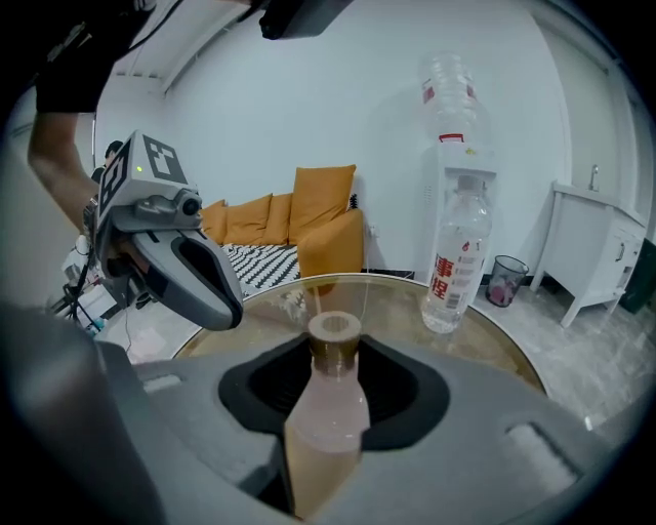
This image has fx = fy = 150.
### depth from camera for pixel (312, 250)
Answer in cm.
43.3

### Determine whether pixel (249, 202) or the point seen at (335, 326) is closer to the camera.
point seen at (335, 326)

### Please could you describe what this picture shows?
A wide-angle view from a gripper shows a bottle between its jaws over a round glass table, with another bottle on the table, a second gripper device by a person's arm on the left, and an orange sofa, a water dispenser and a white cabinet in the background.

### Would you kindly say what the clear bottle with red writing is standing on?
It is standing on the round glass-topped table.

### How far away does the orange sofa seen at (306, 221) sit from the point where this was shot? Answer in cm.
92.4

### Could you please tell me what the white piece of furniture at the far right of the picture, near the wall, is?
It is a white cabinet on legs with a tap above it, which looks like a washstand.

